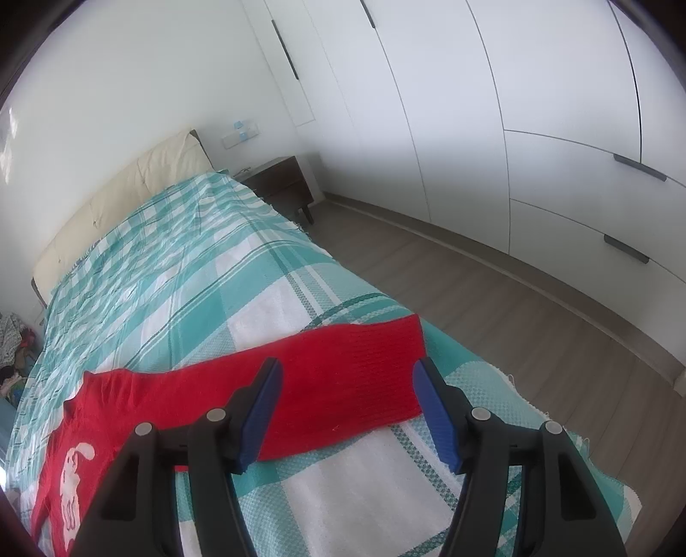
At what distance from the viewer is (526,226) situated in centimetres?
66.1

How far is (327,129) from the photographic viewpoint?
129.2 cm

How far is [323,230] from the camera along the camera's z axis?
5.080 feet

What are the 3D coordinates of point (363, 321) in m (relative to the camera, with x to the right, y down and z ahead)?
(0.013, 0.020, 0.200)

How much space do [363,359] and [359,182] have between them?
1.373 m

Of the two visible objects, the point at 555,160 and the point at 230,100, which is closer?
the point at 555,160

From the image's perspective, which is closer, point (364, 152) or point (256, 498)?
point (256, 498)

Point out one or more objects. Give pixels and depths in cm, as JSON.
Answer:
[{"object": "wooden floor", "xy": [493, 300], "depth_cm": 77.9}, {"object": "bed", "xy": [180, 291], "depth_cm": 36.3}, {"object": "red sweater", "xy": [300, 399], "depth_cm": 16.9}, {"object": "nightstand", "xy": [283, 184], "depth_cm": 143.9}]

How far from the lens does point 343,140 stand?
124.3 cm

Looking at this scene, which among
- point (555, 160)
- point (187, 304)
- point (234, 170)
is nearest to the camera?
point (187, 304)

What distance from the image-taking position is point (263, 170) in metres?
1.350

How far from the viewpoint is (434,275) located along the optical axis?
961mm

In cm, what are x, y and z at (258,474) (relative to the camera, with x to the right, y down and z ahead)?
(-5.9, 12.0, 14.0)

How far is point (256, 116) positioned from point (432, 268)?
1554 millimetres

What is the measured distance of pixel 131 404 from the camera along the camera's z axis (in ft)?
0.716

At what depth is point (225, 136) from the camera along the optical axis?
4.634ft

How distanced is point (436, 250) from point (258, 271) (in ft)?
3.027

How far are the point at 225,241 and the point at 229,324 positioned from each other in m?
0.243
